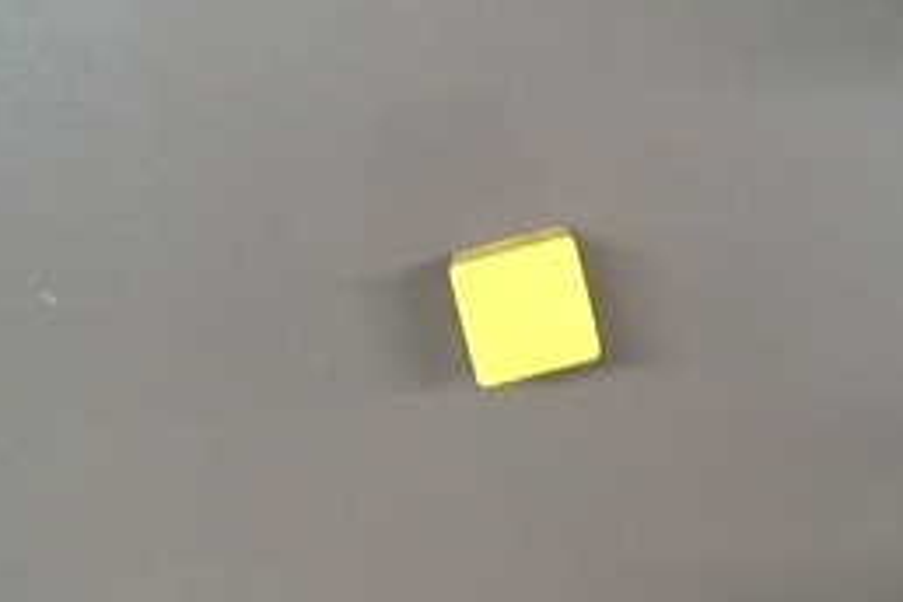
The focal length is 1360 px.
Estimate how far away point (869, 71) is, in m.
0.552
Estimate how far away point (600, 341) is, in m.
0.574
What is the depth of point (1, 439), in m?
0.582
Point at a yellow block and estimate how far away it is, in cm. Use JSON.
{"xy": [519, 292], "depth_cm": 51.9}
